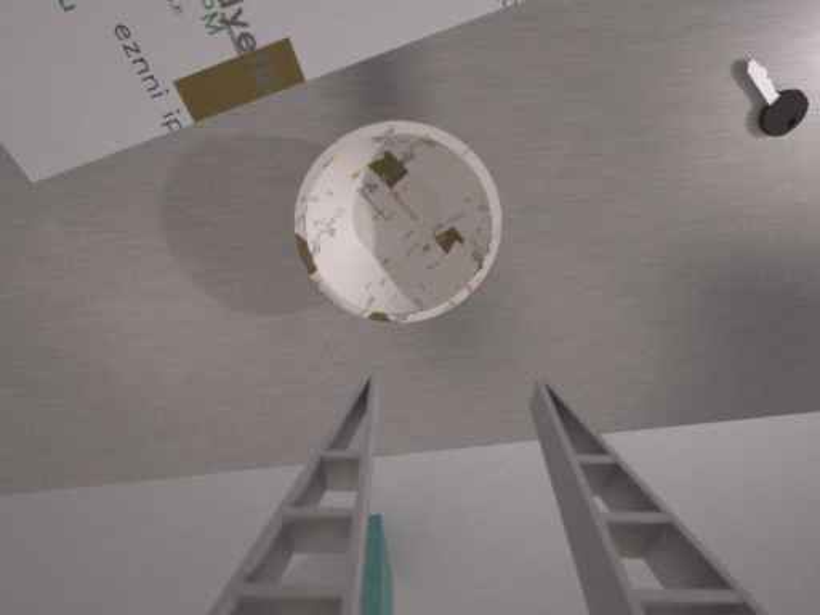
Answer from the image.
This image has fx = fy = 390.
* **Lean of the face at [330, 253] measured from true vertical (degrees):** 36 degrees
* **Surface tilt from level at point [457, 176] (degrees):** 53 degrees
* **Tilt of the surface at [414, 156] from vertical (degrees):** 42 degrees
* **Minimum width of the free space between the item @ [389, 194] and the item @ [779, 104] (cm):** 13cm
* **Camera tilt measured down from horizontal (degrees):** 61 degrees
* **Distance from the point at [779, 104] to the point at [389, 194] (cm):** 19cm
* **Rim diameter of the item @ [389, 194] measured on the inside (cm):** 8cm
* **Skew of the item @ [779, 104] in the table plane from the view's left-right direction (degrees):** 39 degrees
